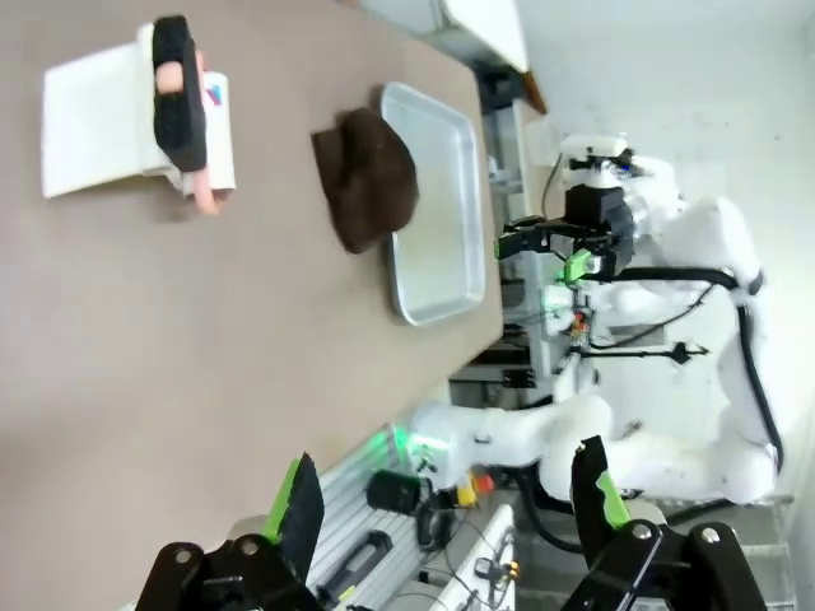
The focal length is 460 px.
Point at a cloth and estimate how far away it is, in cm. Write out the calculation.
Pixel: (367, 178)
Endpoints: (349, 109), (386, 237)
Size in the image = sqrt((386 - 349)^2 + (237 - 109)^2) = 133 px
Physical size ≈ 16.7 cm
Distance from the camera = focal length * physical size / size in the image = 460 * 16.7 / 133 = 57.8 cm
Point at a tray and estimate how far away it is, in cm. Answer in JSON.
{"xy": [439, 218], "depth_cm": 76.8}
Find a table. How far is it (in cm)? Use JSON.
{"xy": [115, 331], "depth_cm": 31.2}
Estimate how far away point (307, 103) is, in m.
0.496
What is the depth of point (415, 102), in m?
0.678
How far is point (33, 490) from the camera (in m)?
0.239
